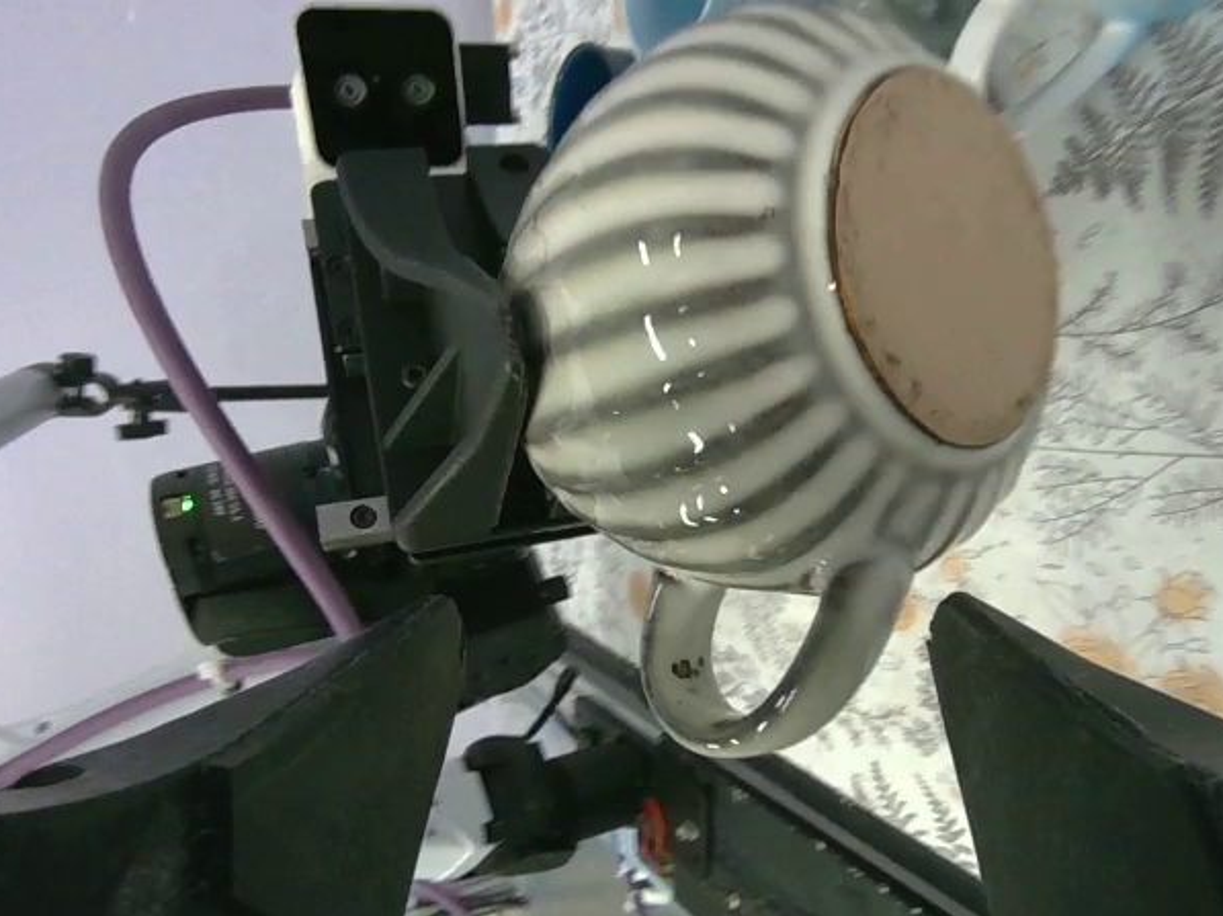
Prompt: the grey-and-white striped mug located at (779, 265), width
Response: Somewhere near 3.6 inches.

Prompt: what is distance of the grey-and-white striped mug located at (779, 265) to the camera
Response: 4.8 inches or so.

